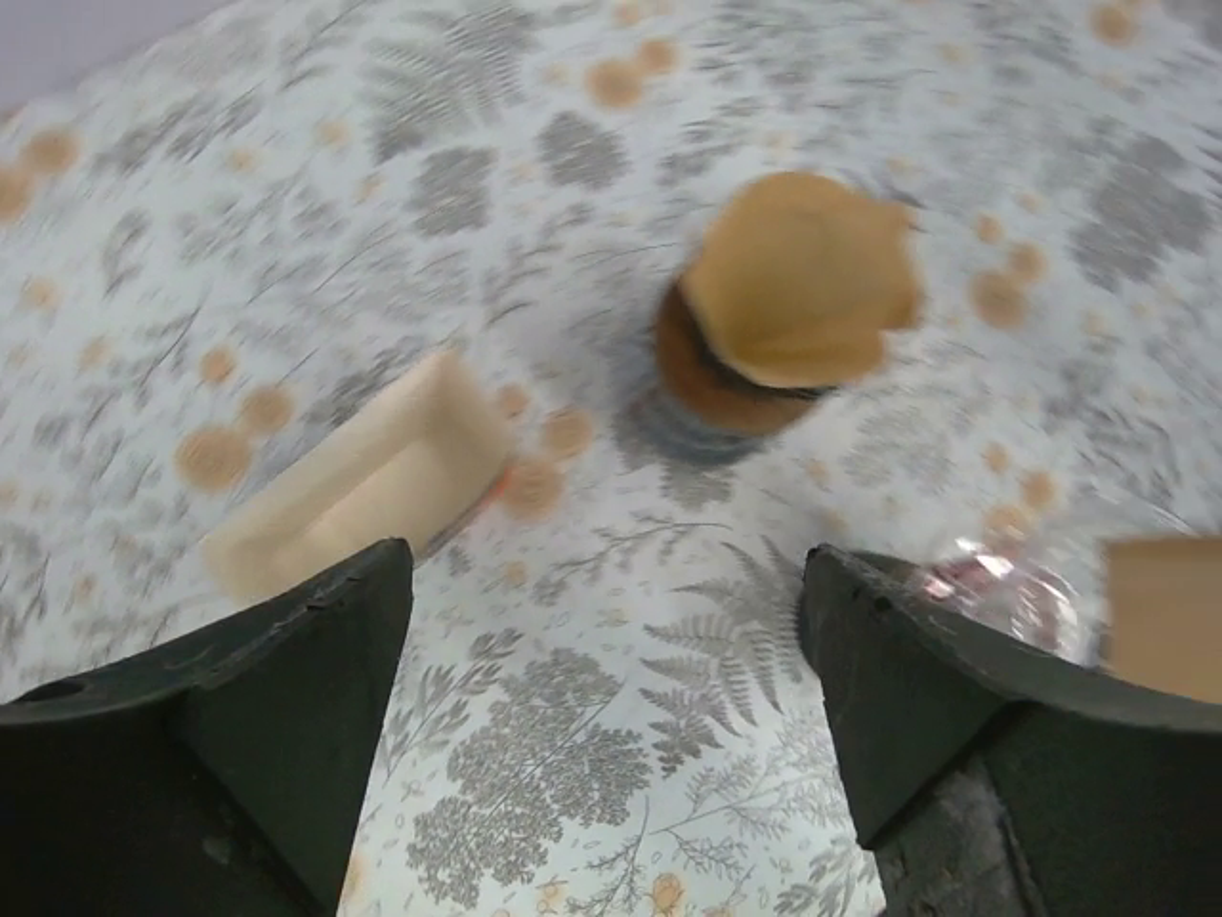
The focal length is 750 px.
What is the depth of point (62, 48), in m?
0.431
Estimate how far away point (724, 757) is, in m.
0.448
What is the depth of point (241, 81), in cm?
46.9
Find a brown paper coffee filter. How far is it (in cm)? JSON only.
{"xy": [795, 287], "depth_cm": 36.0}
